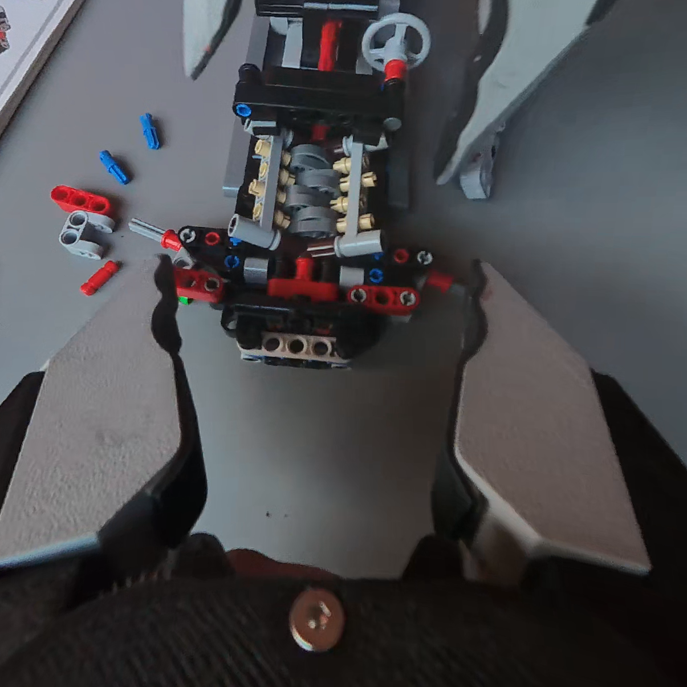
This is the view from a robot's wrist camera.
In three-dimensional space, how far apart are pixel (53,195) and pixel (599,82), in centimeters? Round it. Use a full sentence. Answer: The vector from pixel (53,195) to pixel (599,82) has a length of 25cm.
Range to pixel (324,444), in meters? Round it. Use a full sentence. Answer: Relative to the camera, pixel (324,444) sits at a depth of 0.16m.
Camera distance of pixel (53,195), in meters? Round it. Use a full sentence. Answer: Pixel (53,195) is at a depth of 0.17m.
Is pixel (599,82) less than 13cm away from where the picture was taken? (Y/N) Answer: N
